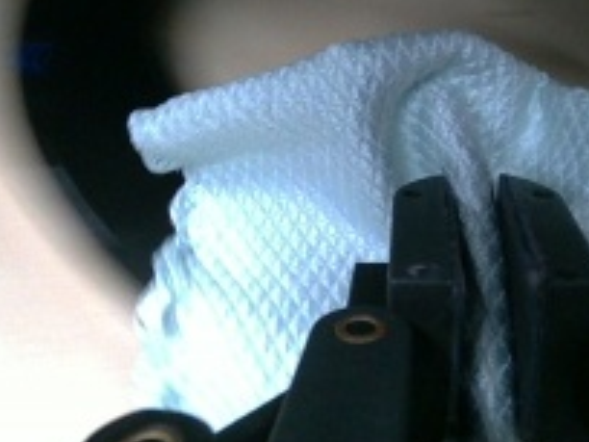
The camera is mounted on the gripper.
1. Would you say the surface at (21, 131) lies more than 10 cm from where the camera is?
Yes
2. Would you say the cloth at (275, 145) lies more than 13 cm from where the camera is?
No
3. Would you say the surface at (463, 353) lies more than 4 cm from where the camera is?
Yes
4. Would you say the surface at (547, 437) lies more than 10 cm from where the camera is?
No
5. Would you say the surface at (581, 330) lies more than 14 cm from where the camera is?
No
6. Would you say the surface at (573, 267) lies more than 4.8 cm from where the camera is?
Yes
